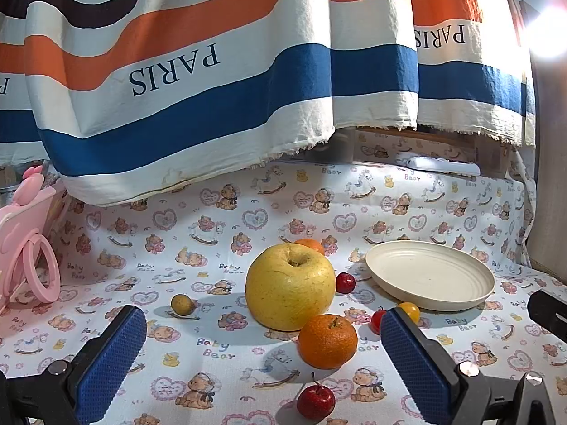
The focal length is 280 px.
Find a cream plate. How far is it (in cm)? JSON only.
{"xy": [437, 277], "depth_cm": 33.2}
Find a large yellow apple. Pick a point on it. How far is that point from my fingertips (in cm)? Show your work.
Where the fingertips would meet: pixel (260, 300), depth ≈ 13.1 cm
Large yellow apple: pixel (291, 279), depth ≈ 23.8 cm
Forward = object depth − fingertip depth = 23.8 − 13.1 = 10.7 cm
Right of the fingertips ≈ 2.7 cm
Down from the fingertips ≈ 1.1 cm
Distance = √(forward² + right² + down²) = √(10.7² + 2.7² + 1.1²) = 11.1 cm
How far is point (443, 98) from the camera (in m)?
0.360
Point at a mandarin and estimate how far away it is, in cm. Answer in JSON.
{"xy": [326, 339], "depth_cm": 19.8}
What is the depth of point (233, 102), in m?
0.313
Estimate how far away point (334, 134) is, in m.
0.386
